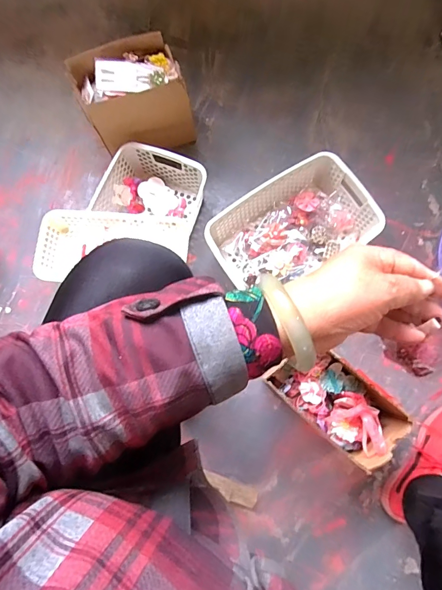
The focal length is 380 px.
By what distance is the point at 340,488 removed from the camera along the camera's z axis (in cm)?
69.8

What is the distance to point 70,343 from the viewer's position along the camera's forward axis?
0.250 meters

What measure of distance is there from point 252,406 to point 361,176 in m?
0.540

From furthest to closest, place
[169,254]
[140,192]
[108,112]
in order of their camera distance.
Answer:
[140,192], [108,112], [169,254]

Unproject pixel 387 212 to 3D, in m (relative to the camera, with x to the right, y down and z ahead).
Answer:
(0.358, -0.177, 0.806)

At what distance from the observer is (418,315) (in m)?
0.295

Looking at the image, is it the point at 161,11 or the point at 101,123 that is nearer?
the point at 101,123

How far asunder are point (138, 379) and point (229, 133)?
0.736 metres

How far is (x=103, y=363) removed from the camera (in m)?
0.242

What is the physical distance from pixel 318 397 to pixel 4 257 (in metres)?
0.732

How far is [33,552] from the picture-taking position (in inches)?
7.30

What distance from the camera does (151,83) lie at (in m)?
0.691

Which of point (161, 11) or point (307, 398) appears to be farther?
point (161, 11)

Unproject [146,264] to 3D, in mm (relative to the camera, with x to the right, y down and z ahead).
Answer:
(-62, -25, 312)

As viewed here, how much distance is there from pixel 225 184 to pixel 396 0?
1.992 feet

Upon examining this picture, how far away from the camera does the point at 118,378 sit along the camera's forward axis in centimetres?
23.9

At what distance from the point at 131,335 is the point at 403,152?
81.6cm

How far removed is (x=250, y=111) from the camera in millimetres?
851

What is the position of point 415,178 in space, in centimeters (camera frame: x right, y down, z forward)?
(42.7, -25.6, 82.4)

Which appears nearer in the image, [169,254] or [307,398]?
[169,254]

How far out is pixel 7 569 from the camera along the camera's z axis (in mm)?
171

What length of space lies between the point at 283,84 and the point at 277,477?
0.842 metres

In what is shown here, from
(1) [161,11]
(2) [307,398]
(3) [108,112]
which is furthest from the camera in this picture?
(1) [161,11]
